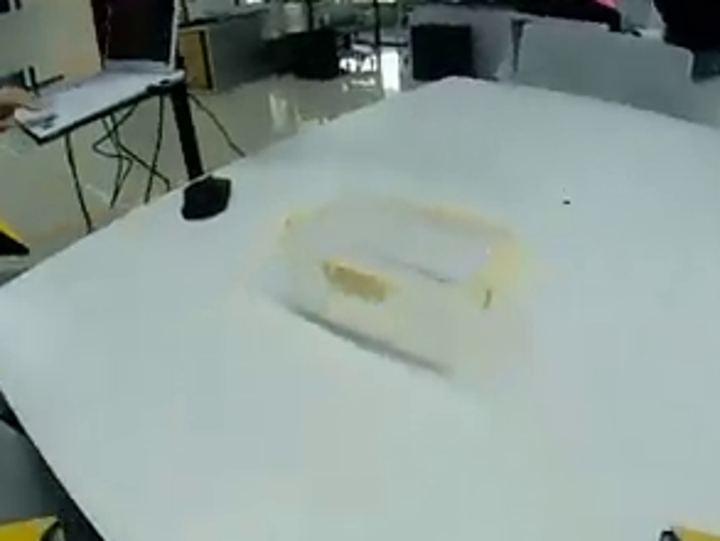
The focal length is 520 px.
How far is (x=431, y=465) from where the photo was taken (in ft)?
1.014

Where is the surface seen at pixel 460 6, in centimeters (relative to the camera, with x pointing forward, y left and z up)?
(400.4, -87.4, 228.3)

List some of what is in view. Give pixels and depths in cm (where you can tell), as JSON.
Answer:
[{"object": "stand", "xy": [187, 131], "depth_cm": 101.9}, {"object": "container", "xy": [401, 266]}]

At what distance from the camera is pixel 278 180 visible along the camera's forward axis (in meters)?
0.718

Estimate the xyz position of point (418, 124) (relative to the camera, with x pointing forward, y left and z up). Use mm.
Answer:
(910, -107, 265)

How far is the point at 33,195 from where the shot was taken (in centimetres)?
292.5

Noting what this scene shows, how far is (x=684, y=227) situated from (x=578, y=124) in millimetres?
413

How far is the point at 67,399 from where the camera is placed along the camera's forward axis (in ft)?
1.224

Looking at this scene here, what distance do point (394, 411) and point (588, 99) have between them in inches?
38.93

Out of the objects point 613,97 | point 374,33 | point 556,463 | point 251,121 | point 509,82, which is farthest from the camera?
point 374,33

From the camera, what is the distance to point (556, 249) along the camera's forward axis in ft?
1.689

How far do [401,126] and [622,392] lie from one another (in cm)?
66.3

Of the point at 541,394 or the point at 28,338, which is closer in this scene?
the point at 541,394

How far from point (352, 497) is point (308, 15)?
18.224 feet

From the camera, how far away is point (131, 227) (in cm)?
63.9

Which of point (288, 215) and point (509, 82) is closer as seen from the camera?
point (288, 215)

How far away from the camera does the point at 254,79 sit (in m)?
5.098

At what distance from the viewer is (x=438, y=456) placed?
12.42 inches
